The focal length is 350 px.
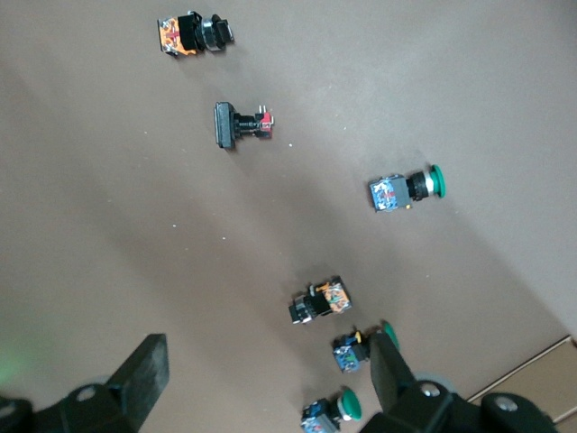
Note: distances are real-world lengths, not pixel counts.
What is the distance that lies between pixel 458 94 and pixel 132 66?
1.249 ft

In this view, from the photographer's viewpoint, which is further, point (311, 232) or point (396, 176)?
point (311, 232)

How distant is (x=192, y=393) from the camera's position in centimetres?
50.8

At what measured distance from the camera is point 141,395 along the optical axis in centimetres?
12.6

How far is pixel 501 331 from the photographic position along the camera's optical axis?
43.1 cm

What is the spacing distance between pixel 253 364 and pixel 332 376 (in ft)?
0.36

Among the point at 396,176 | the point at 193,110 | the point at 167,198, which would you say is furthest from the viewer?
the point at 167,198

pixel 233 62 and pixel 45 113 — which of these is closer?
pixel 233 62

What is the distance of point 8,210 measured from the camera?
482mm

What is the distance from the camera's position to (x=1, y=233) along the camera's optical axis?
0.49 m

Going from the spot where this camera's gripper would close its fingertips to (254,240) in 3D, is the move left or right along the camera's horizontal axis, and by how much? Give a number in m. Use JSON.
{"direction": "left", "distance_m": 0.035}

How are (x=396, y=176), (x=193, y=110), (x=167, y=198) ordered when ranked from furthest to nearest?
(x=167, y=198), (x=193, y=110), (x=396, y=176)

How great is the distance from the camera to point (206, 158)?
43.2cm

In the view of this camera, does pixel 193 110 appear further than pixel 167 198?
No

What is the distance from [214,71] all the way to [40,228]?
32.8 centimetres

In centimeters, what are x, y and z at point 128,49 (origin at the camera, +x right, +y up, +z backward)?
(-19.5, 20.3, -41.5)

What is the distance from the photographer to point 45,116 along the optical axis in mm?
446

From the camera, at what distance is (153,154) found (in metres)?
0.44

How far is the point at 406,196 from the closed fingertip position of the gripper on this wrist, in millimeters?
273

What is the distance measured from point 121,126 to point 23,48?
15.3cm

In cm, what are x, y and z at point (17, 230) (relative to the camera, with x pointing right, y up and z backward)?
(-38.5, -1.8, -48.7)

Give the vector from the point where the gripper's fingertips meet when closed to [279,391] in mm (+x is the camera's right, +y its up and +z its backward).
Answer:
(-5, -184, -325)

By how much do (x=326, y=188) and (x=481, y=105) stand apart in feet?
0.63

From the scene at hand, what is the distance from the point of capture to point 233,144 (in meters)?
0.40

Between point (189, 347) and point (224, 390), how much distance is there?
0.08 metres

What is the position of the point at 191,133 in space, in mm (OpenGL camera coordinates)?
(-122, 103, -427)

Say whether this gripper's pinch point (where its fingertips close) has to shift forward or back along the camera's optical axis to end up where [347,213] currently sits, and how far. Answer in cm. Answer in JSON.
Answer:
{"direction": "forward", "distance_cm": 26.0}
